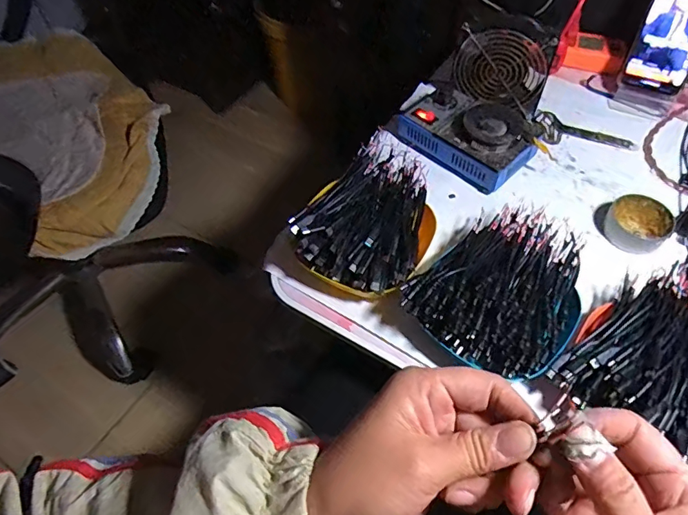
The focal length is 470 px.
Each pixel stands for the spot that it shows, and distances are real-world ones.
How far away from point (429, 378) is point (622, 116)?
0.565 m

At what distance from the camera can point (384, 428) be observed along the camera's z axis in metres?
0.232

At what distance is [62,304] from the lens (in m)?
1.006

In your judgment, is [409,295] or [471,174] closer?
[409,295]

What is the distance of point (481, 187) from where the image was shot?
544 millimetres

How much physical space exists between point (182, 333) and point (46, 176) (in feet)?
1.379

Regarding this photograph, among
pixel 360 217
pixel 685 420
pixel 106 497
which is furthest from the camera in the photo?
pixel 360 217

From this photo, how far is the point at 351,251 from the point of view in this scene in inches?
17.99

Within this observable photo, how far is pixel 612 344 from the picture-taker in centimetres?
38.3

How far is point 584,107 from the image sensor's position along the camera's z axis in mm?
638

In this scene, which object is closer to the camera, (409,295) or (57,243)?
(409,295)

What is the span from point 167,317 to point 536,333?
829mm

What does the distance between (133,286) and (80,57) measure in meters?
0.477

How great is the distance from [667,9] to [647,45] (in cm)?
4.2

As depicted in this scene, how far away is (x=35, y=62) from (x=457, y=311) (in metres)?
0.911

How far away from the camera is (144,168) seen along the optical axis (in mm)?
721

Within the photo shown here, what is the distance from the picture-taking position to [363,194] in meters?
0.495

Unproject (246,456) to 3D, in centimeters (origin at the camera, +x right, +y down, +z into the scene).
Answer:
(-4.9, 10.1, 24.1)

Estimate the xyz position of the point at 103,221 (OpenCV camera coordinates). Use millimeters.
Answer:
(-347, -52, 699)

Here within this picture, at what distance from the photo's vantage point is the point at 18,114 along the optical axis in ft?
2.759

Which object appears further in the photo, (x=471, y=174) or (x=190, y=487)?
(x=471, y=174)

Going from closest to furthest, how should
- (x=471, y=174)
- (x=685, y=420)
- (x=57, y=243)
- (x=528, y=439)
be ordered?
(x=528, y=439) → (x=685, y=420) → (x=471, y=174) → (x=57, y=243)

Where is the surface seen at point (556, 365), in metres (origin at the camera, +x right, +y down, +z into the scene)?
(0.181, 0.092, 0.393)
